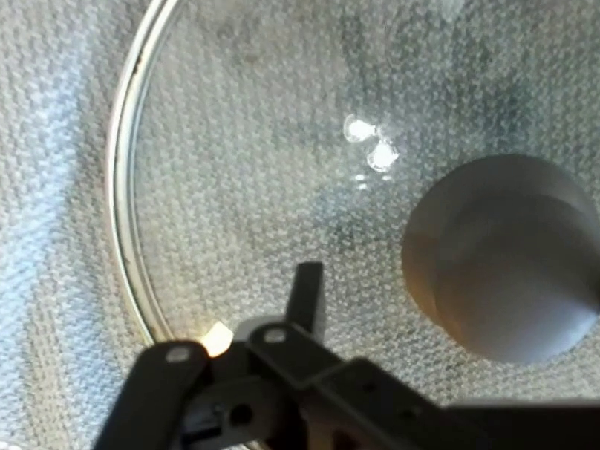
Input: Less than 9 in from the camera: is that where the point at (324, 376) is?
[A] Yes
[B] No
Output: [A]
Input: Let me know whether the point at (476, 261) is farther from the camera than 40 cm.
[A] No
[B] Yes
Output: [A]
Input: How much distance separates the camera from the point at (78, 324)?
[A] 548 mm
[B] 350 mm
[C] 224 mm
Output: [C]
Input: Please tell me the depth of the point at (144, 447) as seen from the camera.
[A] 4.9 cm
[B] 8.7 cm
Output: [B]
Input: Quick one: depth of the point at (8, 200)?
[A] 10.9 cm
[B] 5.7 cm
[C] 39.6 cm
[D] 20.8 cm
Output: [D]
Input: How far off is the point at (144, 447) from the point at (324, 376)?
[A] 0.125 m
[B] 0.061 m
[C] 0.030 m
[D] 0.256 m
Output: [C]
